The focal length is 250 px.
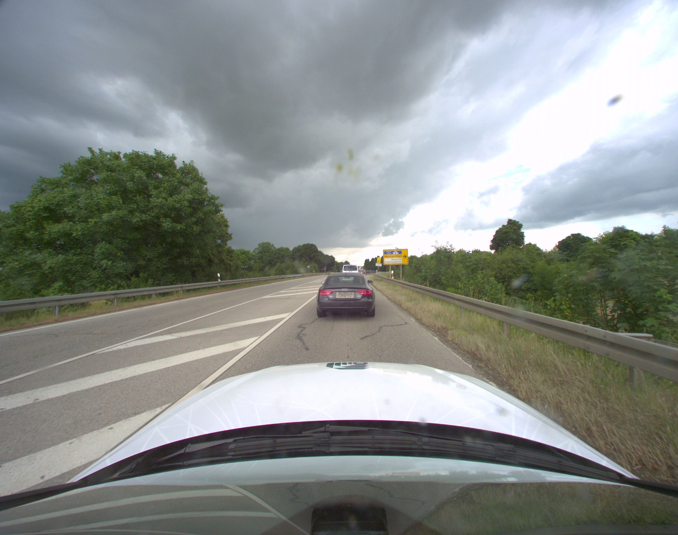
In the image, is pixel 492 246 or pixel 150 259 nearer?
pixel 150 259

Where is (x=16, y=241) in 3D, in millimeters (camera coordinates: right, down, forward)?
(-16696, -1240, 12943)

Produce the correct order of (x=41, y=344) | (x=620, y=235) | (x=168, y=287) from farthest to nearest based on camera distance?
(x=620, y=235)
(x=168, y=287)
(x=41, y=344)

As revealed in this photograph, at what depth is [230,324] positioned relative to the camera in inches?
279

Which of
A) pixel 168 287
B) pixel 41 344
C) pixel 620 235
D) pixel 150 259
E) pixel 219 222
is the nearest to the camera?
pixel 41 344

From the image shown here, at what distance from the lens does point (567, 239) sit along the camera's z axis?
59298 millimetres

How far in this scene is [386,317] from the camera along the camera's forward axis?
25.7 feet

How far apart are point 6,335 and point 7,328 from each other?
66 centimetres

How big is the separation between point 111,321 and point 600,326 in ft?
41.5

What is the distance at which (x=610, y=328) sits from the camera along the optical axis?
5.33 metres

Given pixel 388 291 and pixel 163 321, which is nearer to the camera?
pixel 163 321

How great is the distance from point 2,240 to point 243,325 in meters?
17.6

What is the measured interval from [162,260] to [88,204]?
4.32 meters

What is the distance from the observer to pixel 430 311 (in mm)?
7632

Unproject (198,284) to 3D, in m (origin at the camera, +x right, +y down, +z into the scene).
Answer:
(-8.99, 1.16, 15.70)

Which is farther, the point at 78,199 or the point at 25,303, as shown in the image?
the point at 78,199

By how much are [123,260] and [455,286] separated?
60.5 ft

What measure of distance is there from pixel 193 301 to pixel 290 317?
711 centimetres

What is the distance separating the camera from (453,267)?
14442mm

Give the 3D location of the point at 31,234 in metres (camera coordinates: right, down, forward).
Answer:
(-16.03, -1.61, 13.03)

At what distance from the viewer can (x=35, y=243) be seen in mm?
13402

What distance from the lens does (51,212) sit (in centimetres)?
1365

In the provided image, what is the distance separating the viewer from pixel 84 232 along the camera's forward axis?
40.5ft
